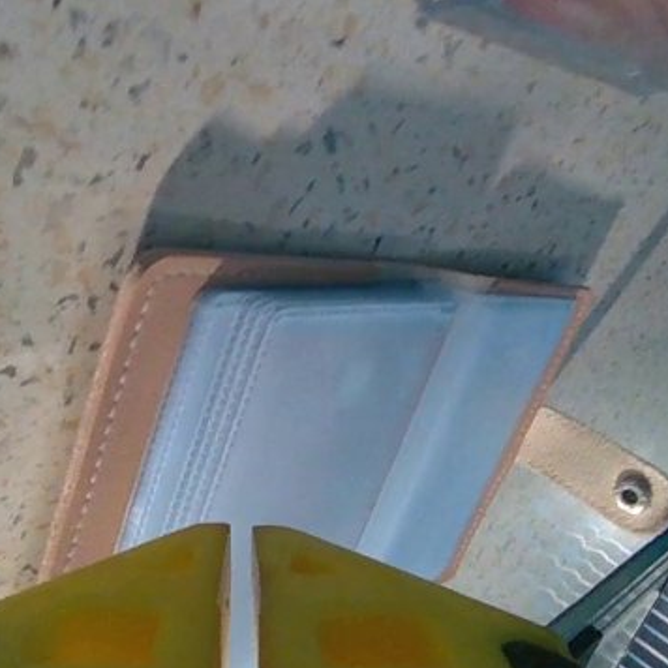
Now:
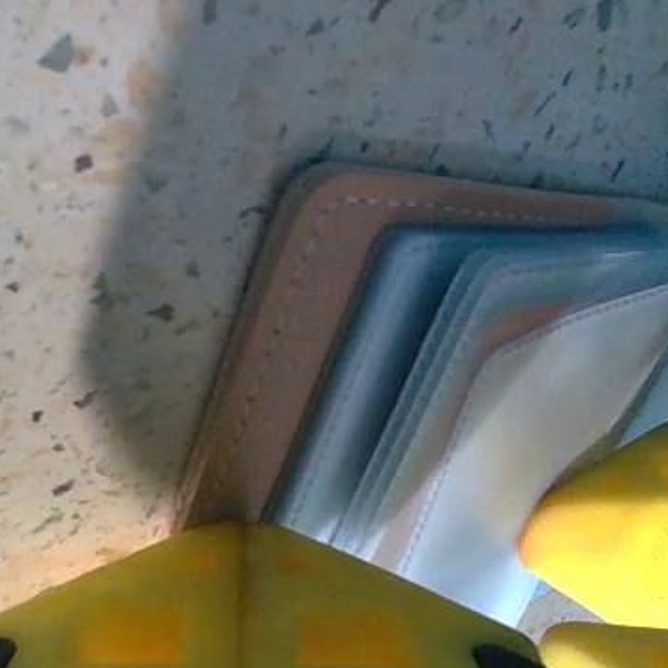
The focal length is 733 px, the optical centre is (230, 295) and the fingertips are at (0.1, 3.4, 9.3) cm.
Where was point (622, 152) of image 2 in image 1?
[377, 231]
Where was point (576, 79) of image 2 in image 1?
[319, 186]
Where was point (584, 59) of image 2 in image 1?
[321, 172]
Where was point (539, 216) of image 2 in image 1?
[315, 278]
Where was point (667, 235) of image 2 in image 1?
[432, 290]
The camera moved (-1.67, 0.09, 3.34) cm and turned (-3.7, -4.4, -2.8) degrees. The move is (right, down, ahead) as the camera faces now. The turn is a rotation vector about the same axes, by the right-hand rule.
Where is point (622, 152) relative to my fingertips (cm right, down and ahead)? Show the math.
In image 1: (377, 231)
Lens distortion: small
With the camera's turn undone = (377, 231) rotated by (3.7, 4.4, 2.8) degrees = (442, 190)
Parallax in x = 442 - 622 = -180 px
Pixels from centre = 442 - 230 = 212 px
Depth = (focal length * move right - pixels from centre * move ahead) / parallax = (733 * (-1.67) - 212 * 3.34) / (-180) = (-1224.11 - 708.08) / (-180) = -1932.19 / (-180) = 10.7 cm
Right of the camera = (x - centre x) * depth / focal length = (622 - 230) * 10.7 / 733 = 5.7 cm
Down from the camera = (y - centre y) * depth / focal length = (152 - 295) * 10.7 / 733 = -2.1 cm
Offset = (right, down, depth) - fingertips = (5.7, -2.1, 10.7) - (0.1, 3.4, 9.3) = (5.6, -5.5, 1.4) cm
Between the fingers? no
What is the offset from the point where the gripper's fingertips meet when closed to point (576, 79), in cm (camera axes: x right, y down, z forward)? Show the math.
In image 1: (319, 186)
Lens distortion: small
With the camera's turn undone = (319, 186) rotated by (3.7, 4.4, 2.8) degrees = (385, 141)
Parallax in x = 385 - 576 = -191 px
Pixels from centre = 385 - 230 = 155 px
Depth = (focal length * move right - pixels from centre * move ahead) / parallax = (733 * (-1.67) - 155 * 3.34) / (-191) = (-1224.11 - 517.7) / (-191) = -1741.81 / (-191) = 9.1 cm
Right of the camera = (x - centre x) * depth / focal length = (576 - 230) * 9.1 / 733 = 4.3 cm
Down from the camera = (y - centre y) * depth / focal length = (79 - 295) * 9.1 / 733 = -2.7 cm
Offset = (right, down, depth) - fingertips = (4.3, -2.7, 9.1) - (0.1, 3.4, 9.3) = (4.2, -6.1, -0.2) cm
Between the fingers? no
